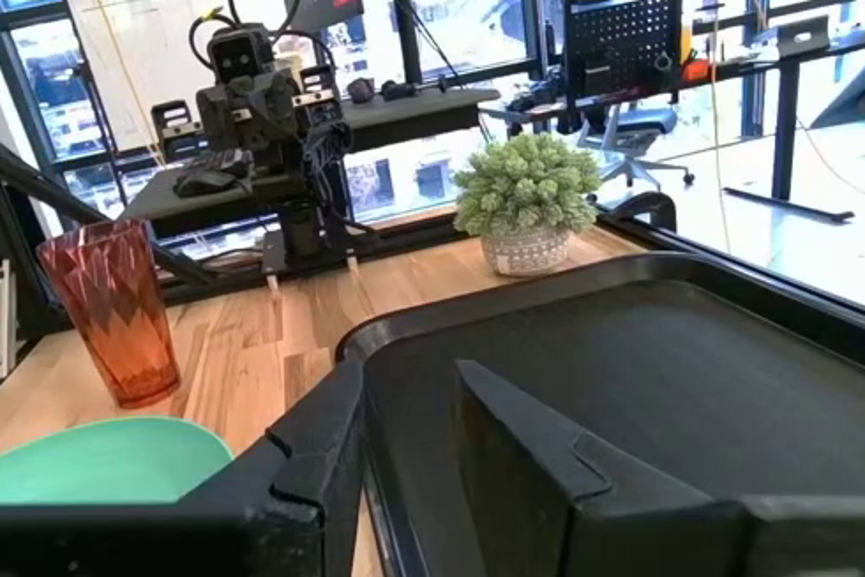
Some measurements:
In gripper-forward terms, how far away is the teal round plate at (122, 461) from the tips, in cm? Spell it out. Twenty-five centimetres.
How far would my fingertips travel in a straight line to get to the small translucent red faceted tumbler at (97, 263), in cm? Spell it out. Forty-four centimetres.
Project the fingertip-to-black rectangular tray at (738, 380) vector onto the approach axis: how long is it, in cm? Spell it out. Twenty-five centimetres.
